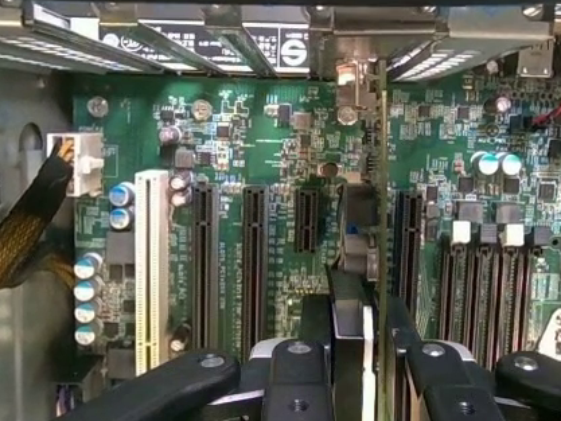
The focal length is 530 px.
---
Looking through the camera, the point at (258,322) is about 22.2 centimetres away.
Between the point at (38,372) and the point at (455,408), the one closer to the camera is the point at (455,408).
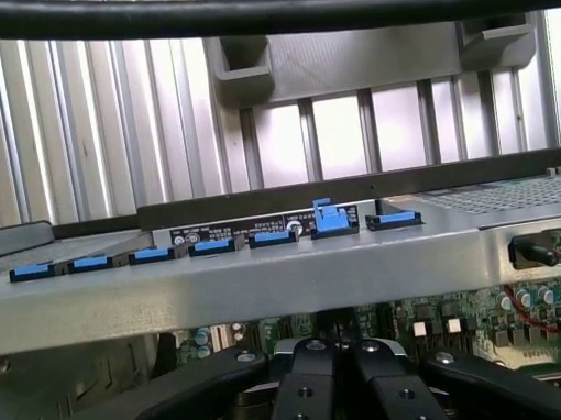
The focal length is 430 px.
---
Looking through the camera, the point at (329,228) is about 14.4 centimetres away.
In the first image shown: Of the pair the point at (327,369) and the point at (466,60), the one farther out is the point at (466,60).
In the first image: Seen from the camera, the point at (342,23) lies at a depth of 10.1 centimetres.
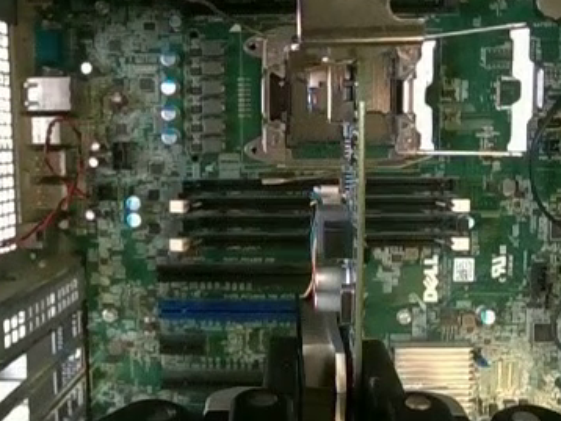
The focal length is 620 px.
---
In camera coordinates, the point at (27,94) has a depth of 30.6 centimetres.
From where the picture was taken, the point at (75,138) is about 32.9 centimetres away.
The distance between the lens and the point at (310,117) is 32.9 centimetres.
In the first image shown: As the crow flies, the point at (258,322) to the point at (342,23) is 14.8 centimetres.
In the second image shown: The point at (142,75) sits 28.9 centimetres from the camera.
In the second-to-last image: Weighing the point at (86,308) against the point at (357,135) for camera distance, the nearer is the point at (86,308).
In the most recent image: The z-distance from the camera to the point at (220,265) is 34.0 centimetres.
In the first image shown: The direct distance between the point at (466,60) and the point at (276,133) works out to 9.8 centimetres.
